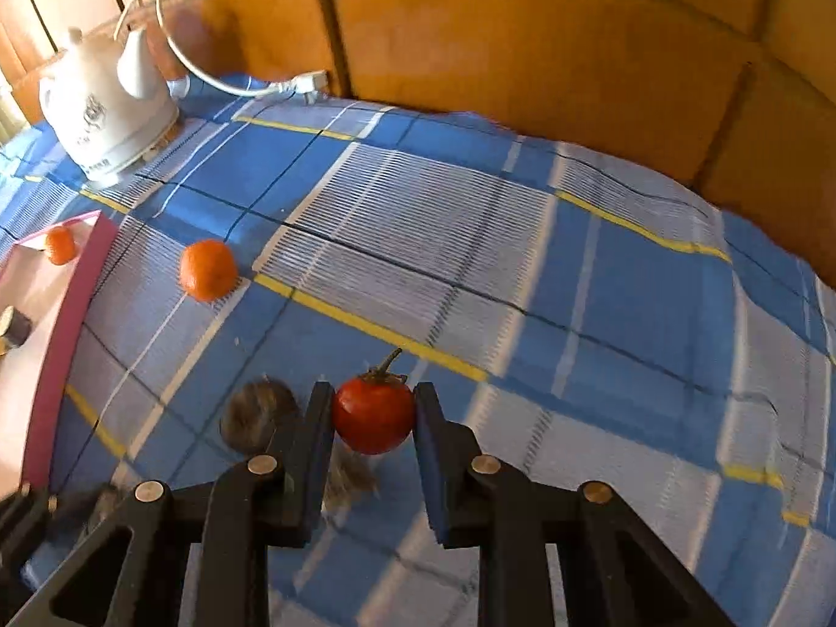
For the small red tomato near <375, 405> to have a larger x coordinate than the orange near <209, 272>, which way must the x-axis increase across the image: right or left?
right
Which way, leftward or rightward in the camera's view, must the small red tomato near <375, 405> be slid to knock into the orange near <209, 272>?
leftward
